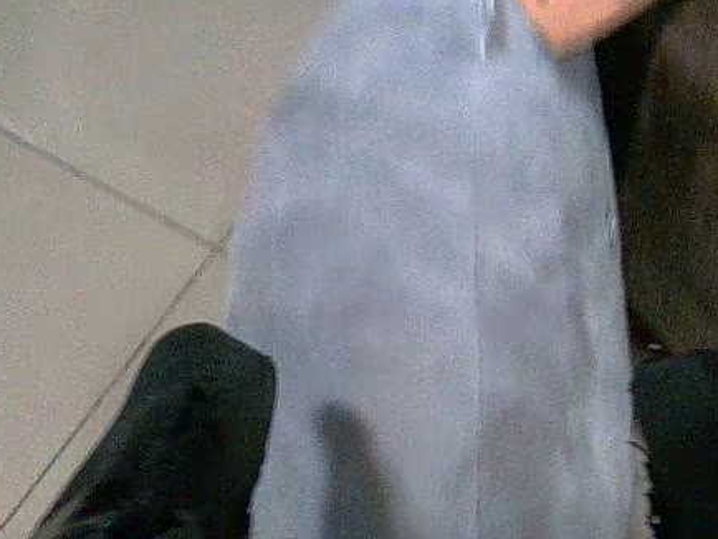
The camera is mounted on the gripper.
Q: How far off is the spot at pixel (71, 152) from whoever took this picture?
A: About 726 mm.
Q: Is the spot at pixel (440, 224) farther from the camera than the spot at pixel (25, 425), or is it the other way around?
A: The spot at pixel (25, 425).
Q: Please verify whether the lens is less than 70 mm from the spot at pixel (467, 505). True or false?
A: False.
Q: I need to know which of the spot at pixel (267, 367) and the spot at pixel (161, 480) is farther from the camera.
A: The spot at pixel (267, 367).
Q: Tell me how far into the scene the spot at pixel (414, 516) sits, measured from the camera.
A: About 140 mm.
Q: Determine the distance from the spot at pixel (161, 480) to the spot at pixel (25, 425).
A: About 599 mm.
